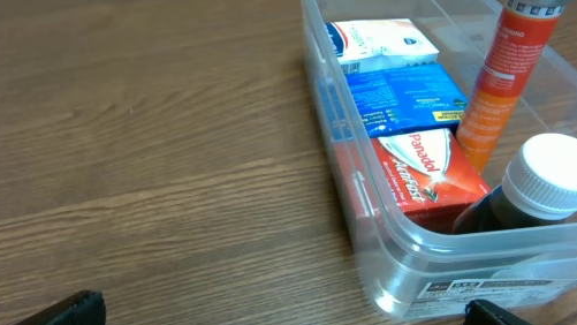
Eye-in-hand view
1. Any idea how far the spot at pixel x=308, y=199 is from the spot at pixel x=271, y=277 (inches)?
Around 2.6 inches.
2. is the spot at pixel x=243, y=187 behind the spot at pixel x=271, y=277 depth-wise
Yes.
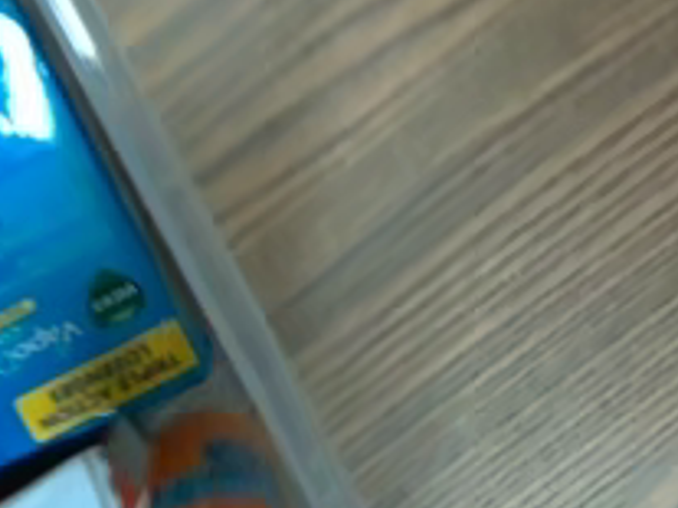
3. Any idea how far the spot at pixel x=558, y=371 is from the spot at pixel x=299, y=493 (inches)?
Around 2.7 inches.
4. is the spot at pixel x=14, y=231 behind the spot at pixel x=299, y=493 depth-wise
No.
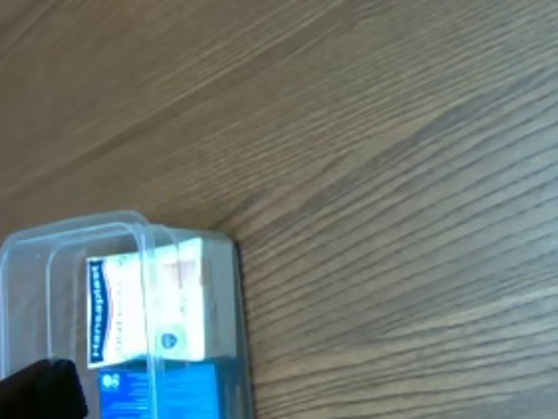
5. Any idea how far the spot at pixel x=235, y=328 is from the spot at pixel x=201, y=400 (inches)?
Around 2.0 inches.
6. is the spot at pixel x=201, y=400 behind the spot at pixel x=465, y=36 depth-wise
Yes.
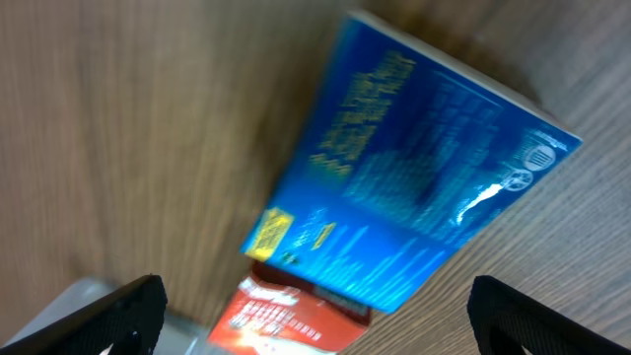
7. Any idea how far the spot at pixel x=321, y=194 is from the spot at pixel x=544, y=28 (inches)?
Around 3.8 inches.
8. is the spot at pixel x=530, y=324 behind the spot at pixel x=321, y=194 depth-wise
No.
